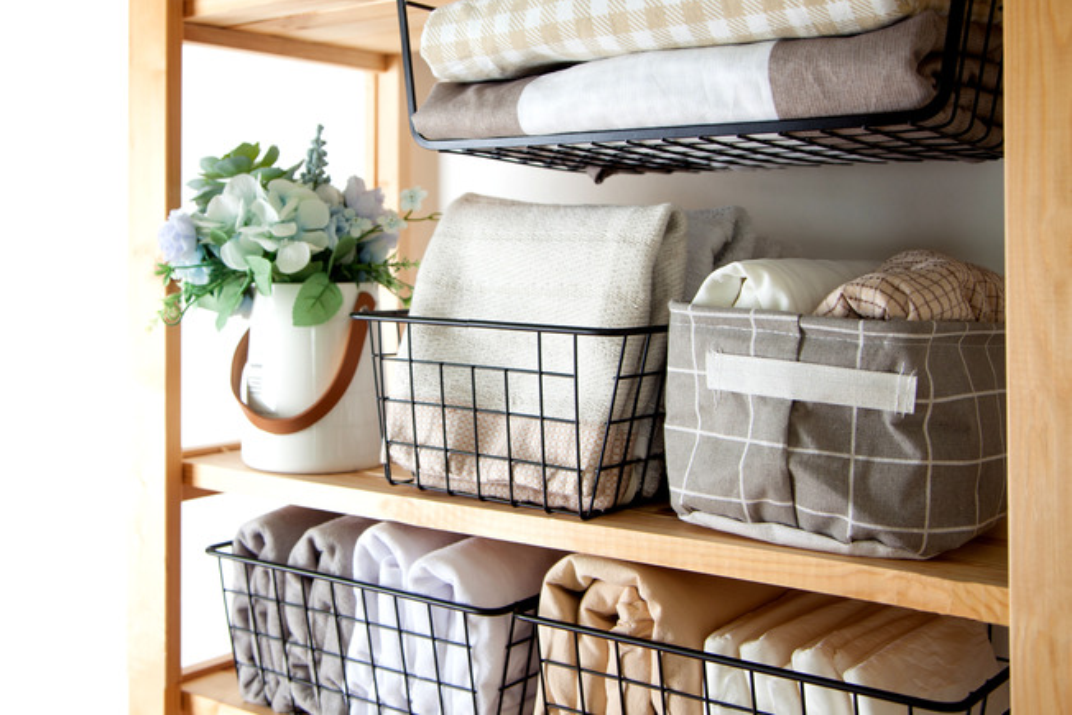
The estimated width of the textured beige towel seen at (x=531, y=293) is 0.21 metres.
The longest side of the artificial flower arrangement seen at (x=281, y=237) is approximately 0.25 metres.
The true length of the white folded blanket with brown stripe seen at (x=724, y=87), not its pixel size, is 0.43 metres.
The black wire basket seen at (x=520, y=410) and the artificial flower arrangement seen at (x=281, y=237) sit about 0.28 metres from each other.
